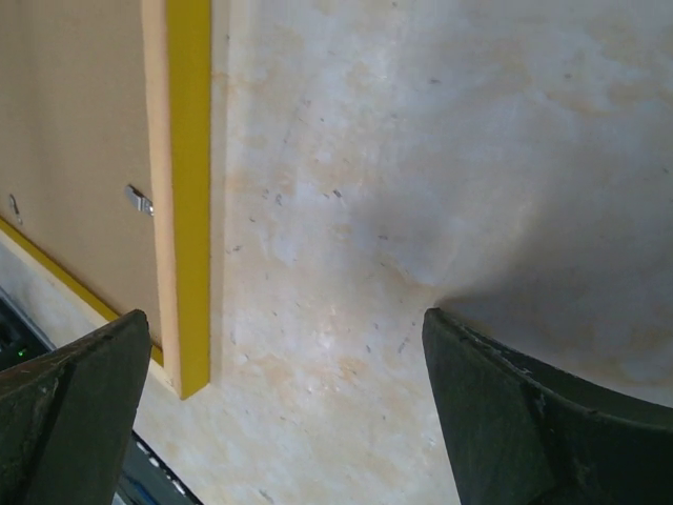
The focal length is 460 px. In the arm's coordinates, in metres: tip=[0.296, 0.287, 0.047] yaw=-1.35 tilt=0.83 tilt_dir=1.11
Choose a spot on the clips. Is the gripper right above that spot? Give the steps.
Clips: pixel (138, 198)
Going straight down, the gripper lands at: (341, 286)
Offset right in the image ≈ -0.123 m
Offset up in the image ≈ 0.013 m
Image right, in the arm's axes = (cos(yaw), sin(yaw)) = (cos(-1.35), sin(-1.35)) = (0.219, -0.976)
Image up, in the arm's axes = (-sin(yaw), cos(yaw)) = (0.976, 0.219)
Move = offset right × image right + offset up × image up = -0.123 × (0.219, -0.976) + 0.013 × (0.976, 0.219) = (-0.014, 0.123) m
Target = tip + move = (0.296, 0.287) + (-0.014, 0.123) = (0.282, 0.410) m
Distance to move = √((-0.014)² + 0.123²) = 0.124 m
Lined up (within 0.02 m)? 0.124 ≥ 0.02, so no
